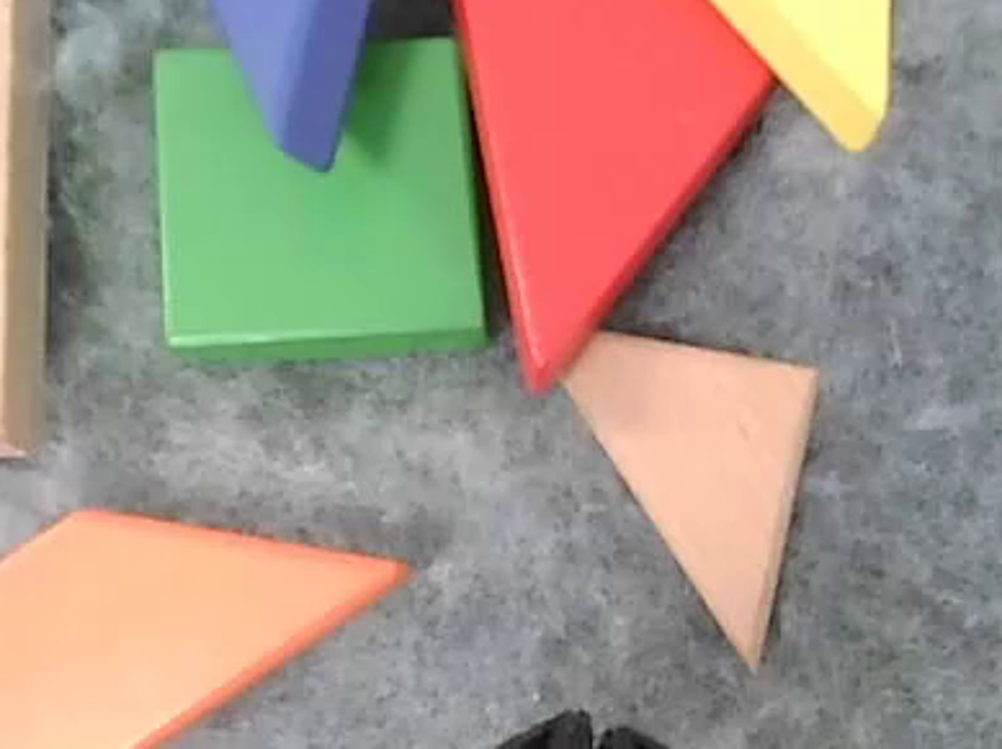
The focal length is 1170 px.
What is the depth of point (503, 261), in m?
0.126
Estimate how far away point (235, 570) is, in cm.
12.1
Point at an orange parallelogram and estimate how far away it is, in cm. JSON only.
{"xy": [75, 655], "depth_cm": 12.2}
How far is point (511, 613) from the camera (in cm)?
12.8
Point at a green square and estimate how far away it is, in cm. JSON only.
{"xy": [323, 204], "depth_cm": 12.6}
